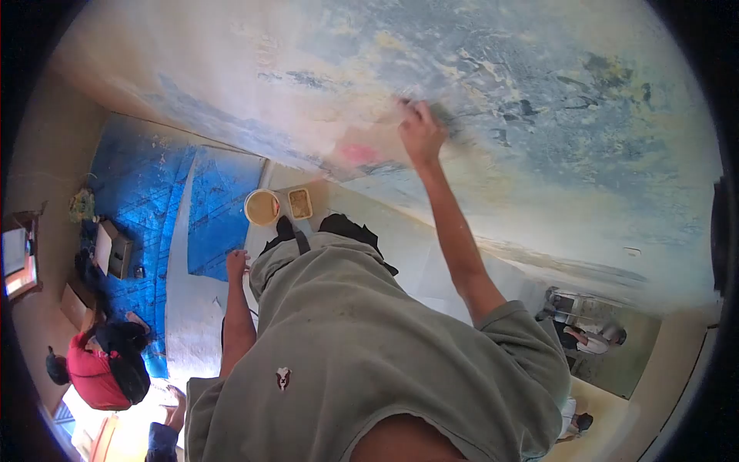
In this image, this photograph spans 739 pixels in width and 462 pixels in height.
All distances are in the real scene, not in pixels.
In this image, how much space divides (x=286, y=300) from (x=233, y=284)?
25.9 cm

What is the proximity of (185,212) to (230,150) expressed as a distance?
453mm

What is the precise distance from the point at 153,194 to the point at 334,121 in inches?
49.85

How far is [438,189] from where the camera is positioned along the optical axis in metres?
0.419

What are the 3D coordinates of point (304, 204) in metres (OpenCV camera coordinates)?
(-0.360, -0.183, 1.331)

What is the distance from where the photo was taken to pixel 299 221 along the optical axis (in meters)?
1.348

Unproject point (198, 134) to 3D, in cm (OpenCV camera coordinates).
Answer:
(-94.0, -56.9, 99.3)

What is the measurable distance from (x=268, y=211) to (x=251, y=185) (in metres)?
0.190

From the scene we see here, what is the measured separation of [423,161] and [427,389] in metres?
0.366

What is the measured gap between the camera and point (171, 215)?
1048 mm

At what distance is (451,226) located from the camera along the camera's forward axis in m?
0.419

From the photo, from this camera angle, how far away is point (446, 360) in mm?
193

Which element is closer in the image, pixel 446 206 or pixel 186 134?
pixel 446 206

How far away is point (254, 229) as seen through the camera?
125.2cm

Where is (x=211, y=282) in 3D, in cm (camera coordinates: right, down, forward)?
(-96.6, 28.9, 123.2)

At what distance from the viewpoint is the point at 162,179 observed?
0.975 m

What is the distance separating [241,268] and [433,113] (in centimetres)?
58.1

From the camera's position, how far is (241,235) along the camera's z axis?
1.225 m

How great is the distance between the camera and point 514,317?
9.41 inches
